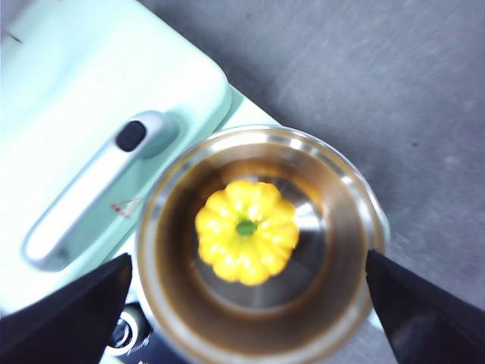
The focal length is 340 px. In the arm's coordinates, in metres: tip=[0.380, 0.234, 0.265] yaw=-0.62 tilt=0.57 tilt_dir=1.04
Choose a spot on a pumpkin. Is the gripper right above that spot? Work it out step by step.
Pumpkin: at (246, 231)
Where the gripper would land: (257, 256)
Gap right in the picture ≈ -0.009 m
Gap up in the picture ≈ 0.017 m
Picture right, in the arm's axes = (cos(yaw), sin(yaw)) = (cos(-0.62), sin(-0.62)) = (0.814, -0.581)
Picture up, in the arm's axes = (-sin(yaw), cos(yaw)) = (0.581, 0.814)
Move = gap right * picture right + gap up * picture up = -0.009 * (0.814, -0.581) + 0.017 * (0.581, 0.814) = (0.003, 0.019) m
Goal = tip + move = (0.380, 0.234) + (0.003, 0.019) = (0.383, 0.253) m
Length of the move = sqrt(0.003^2 + 0.019^2) = 0.019 m
Lined up (within 0.02 m)? 0.019 < 0.02, so yes
